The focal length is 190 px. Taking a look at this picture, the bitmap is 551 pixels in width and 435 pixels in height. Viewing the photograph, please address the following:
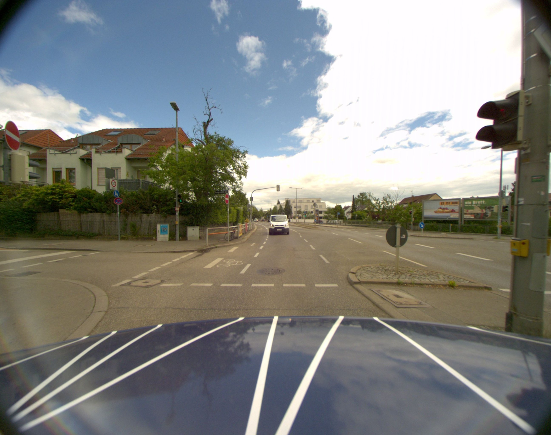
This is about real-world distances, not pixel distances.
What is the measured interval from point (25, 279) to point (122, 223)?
711 centimetres

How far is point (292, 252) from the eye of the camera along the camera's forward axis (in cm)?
858

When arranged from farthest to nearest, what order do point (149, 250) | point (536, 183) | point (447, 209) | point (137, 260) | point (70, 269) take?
point (447, 209) → point (149, 250) → point (137, 260) → point (70, 269) → point (536, 183)

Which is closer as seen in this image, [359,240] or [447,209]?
[359,240]

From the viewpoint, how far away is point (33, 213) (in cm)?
1186

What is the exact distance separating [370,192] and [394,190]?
3537 mm

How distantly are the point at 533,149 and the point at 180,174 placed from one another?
1192 centimetres

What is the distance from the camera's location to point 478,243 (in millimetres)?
11853

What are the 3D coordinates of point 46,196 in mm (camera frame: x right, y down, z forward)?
(-13852, -1388, 11644)

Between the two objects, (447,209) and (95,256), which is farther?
(447,209)

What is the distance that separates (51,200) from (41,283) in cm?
979

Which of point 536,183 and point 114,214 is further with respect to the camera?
point 114,214

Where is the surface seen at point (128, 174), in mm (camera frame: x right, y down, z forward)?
(-11941, -3628, 15561)

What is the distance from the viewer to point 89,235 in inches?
464

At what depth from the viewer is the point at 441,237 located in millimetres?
15267

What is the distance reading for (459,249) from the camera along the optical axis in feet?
31.3

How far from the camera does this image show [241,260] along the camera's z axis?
7760 millimetres

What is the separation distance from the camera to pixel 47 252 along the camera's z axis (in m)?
8.91

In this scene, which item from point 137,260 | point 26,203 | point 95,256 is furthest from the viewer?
point 26,203

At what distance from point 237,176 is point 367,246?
9.00 m

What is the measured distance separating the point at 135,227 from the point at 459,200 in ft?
115

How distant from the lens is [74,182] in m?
16.0

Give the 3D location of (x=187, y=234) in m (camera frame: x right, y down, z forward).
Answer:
(-5.67, 0.96, 12.28)
